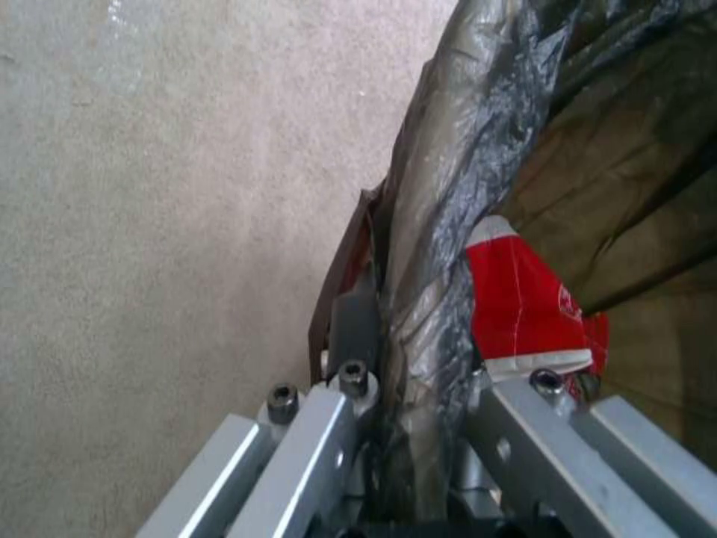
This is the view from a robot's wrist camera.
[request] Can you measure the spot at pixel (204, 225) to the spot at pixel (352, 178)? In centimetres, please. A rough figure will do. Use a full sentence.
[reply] The direct distance between the spot at pixel (204, 225) and the spot at pixel (352, 178) works out to 17 cm.
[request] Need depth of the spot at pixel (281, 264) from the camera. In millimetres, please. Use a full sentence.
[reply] Seen from the camera, the spot at pixel (281, 264) lies at a depth of 378 mm.
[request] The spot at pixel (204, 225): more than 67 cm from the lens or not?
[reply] No.
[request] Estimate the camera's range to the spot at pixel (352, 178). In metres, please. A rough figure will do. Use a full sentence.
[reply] The camera sees the spot at pixel (352, 178) at a depth of 0.43 m.
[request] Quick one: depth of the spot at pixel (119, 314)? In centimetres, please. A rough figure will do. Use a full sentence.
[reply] From the viewpoint of this photo, the spot at pixel (119, 314) is 31 cm away.
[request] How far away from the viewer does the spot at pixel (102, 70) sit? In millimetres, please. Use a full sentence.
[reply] The range from the camera to the spot at pixel (102, 70) is 340 mm.
